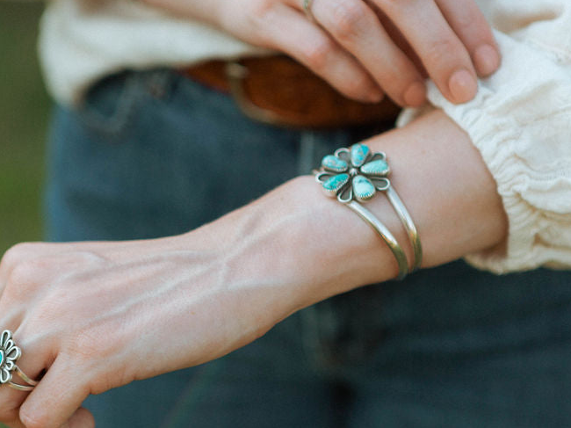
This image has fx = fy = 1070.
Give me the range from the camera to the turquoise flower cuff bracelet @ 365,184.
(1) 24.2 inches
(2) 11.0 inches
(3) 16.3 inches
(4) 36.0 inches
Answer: 3
